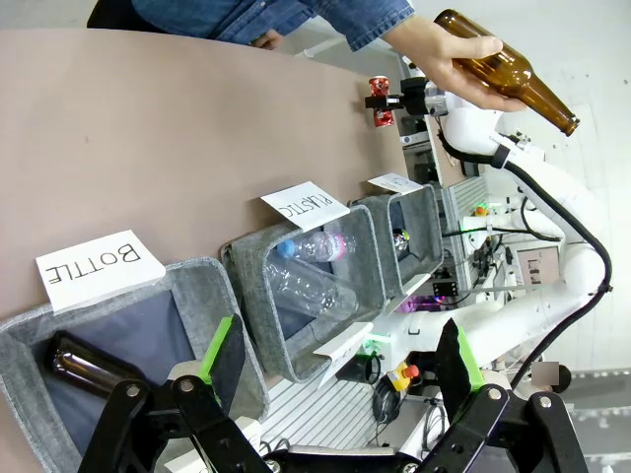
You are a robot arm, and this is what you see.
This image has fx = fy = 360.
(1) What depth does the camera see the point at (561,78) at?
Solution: The point at (561,78) sits about 238.8cm away.
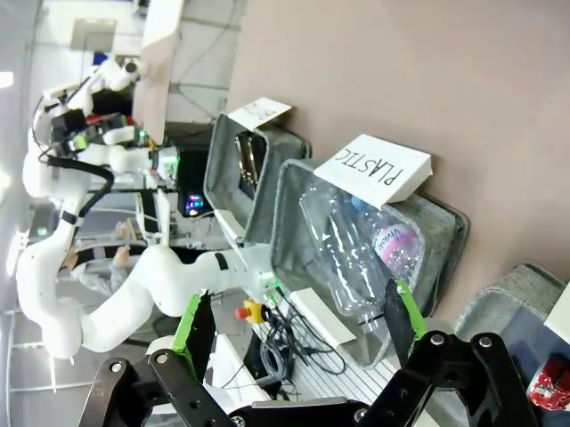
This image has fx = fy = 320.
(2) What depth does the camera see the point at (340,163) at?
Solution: The point at (340,163) sits about 43.0cm away.
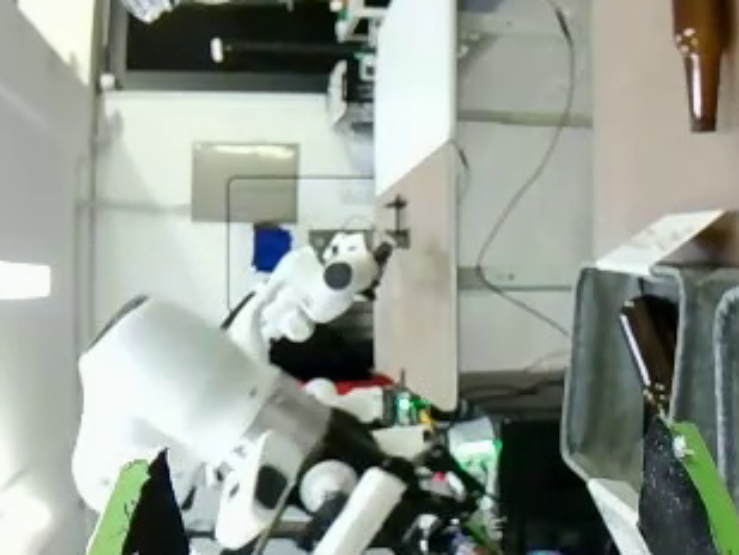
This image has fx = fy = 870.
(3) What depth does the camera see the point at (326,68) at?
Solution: The point at (326,68) sits about 561.8cm away.
